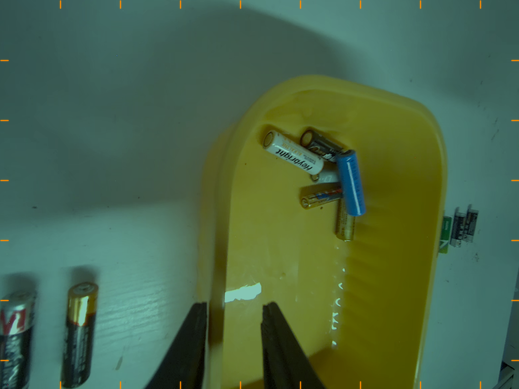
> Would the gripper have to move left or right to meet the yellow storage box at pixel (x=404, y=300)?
Right.
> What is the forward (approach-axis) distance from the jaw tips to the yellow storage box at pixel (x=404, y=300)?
5.2 cm.
